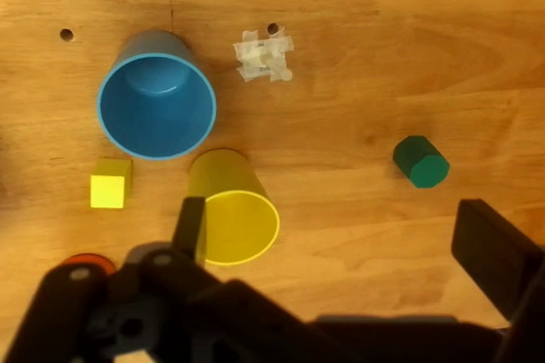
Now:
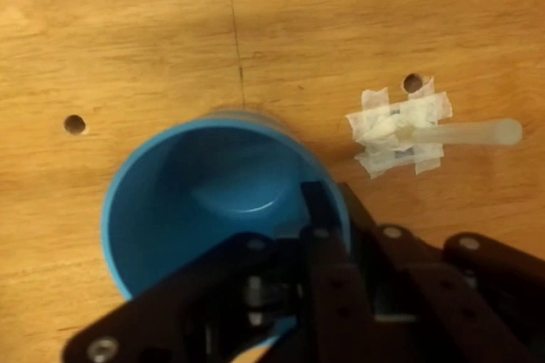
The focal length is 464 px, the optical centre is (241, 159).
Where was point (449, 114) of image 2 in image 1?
[292, 48]
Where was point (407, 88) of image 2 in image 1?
[269, 31]
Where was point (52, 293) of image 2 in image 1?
[48, 136]
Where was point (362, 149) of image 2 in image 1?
[241, 64]
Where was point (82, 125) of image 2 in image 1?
[71, 36]
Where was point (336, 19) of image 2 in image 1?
out of view
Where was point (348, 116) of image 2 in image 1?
[234, 45]
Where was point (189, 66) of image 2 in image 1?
[141, 6]
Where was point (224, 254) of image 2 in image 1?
on the gripper
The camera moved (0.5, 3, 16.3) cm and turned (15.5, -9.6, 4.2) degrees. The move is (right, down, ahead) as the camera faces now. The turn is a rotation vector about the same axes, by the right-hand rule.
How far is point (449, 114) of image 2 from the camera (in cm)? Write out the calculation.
In image 1: (292, 48)
Lens distortion: small
Corrected for the turn = (292, 48) rotated by (-15.5, 9.6, -4.2) degrees = (367, 168)
Parallax in x = 367 - 449 = -82 px
Pixels from centre = 367 - 241 = 126 px
Depth = (focal length * move right - pixels from centre * move ahead) / parallax = (464 * 0.5 - 126 * 16.3) / (-82) = (232 - 2053.8) / (-82) = -1821.8 / (-82) = 22.2 cm
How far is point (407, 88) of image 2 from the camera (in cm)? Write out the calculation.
In image 1: (269, 31)
Lens distortion: small
Corrected for the turn = (269, 31) rotated by (-15.5, 9.6, -4.2) degrees = (342, 154)
Parallax in y = 154 - 88 = 66 px
Pixels from centre = 154 - 159 = -5 px
Depth = (focal length * move down - pixels from centre * move ahead) / parallax = (464 * 3 - (-5) * 16.3) / 66 = (1392 - (-81.5)) / 66 = 1473.5 / 66 = 22.3 cm
